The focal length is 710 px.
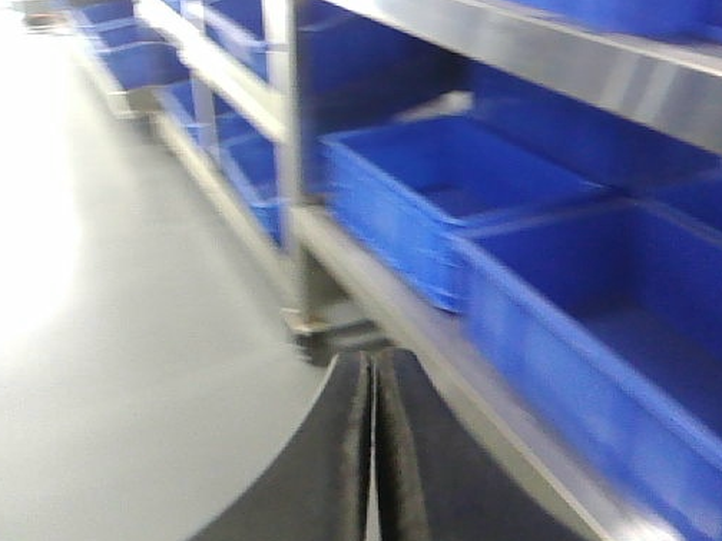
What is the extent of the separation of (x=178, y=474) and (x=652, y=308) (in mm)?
916

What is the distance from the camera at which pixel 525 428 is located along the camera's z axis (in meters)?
0.884

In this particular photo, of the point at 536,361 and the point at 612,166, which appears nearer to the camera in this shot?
the point at 536,361

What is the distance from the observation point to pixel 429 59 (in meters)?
1.366

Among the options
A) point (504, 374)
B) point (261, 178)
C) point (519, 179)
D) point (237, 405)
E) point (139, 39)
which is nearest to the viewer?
point (504, 374)

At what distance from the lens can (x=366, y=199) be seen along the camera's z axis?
1.304 m

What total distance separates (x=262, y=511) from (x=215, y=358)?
1.664m

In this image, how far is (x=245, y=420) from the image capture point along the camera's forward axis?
152.0 centimetres

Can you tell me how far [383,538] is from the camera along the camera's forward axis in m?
0.107

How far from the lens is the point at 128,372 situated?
1.656 m

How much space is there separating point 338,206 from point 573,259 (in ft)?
1.816

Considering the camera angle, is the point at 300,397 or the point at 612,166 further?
the point at 300,397

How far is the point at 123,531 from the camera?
1288 millimetres

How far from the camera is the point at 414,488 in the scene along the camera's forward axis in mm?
80

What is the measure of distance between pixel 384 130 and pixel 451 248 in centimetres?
54.8

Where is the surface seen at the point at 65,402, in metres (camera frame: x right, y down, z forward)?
(-0.638, 0.285, 1.573)

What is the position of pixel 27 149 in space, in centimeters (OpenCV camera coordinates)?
(-133.8, -48.9, 286.6)

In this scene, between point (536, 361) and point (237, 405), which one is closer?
point (536, 361)

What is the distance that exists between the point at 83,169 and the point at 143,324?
1.127 m

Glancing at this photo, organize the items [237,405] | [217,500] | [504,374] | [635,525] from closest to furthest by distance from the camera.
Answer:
[635,525], [504,374], [217,500], [237,405]

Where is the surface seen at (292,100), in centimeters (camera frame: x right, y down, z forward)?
(-13.5, -33.6, 138.9)

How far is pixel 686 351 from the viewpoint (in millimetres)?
1010

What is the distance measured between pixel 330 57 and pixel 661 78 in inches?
35.51
